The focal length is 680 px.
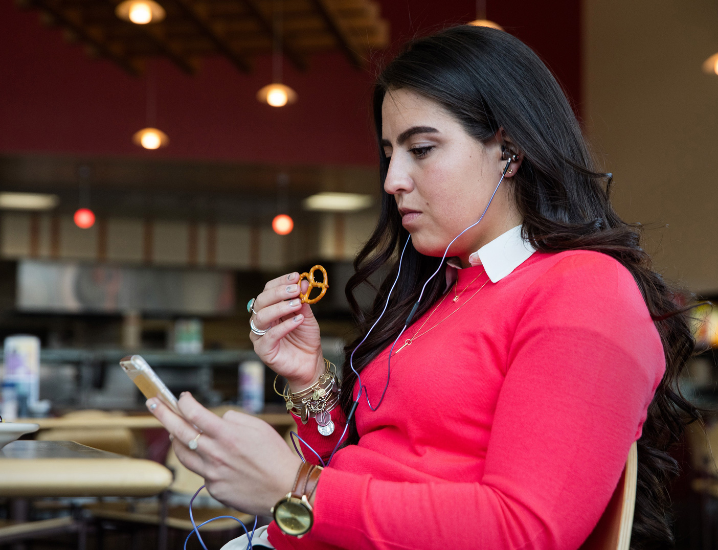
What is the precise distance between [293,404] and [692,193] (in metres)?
4.71

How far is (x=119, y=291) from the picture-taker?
7.87m

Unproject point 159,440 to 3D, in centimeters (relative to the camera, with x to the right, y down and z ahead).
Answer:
(-113, 93, 385)

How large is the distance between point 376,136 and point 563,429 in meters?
0.72

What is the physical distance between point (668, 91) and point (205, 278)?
5.34 metres

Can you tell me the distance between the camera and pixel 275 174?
5.86m

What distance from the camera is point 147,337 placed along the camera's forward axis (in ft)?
27.0

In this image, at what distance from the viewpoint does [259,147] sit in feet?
17.7

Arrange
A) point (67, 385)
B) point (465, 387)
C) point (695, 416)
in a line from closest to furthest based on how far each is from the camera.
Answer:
point (465, 387)
point (695, 416)
point (67, 385)

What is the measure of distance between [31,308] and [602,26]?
641cm

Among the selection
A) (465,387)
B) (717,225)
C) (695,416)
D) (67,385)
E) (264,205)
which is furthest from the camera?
(264,205)

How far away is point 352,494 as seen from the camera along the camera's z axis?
2.34 feet

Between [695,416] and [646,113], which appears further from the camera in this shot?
[646,113]

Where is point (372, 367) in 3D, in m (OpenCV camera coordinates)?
(0.02, 0.14, 1.04)

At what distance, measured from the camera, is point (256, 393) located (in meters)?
3.93

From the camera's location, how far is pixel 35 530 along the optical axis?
7.86 ft

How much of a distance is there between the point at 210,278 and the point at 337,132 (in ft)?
11.0

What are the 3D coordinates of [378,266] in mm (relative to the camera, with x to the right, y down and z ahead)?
(35, -17, 1261)

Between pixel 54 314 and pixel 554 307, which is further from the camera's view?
pixel 54 314

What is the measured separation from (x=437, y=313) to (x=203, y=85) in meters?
4.75

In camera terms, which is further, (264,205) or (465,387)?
(264,205)

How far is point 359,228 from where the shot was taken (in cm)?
794

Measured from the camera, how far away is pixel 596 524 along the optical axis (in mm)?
766
